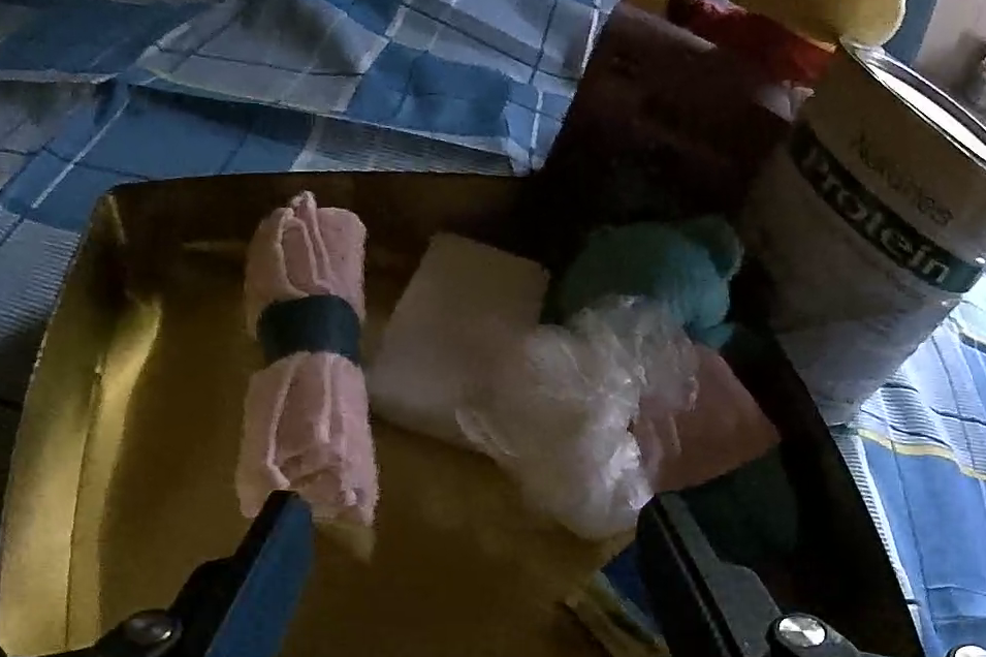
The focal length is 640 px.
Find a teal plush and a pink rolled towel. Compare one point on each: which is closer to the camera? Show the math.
Teal plush: at (665, 274), depth ≈ 24.0 cm
Pink rolled towel: at (309, 378), depth ≈ 19.9 cm
Depths: 19.9 < 24.0
Closer: pink rolled towel
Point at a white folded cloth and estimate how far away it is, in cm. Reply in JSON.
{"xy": [448, 325], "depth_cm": 25.6}
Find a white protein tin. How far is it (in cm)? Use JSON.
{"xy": [882, 222], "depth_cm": 22.3}
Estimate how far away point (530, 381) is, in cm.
22.6
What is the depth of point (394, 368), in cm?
23.7
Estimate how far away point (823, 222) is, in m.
0.246
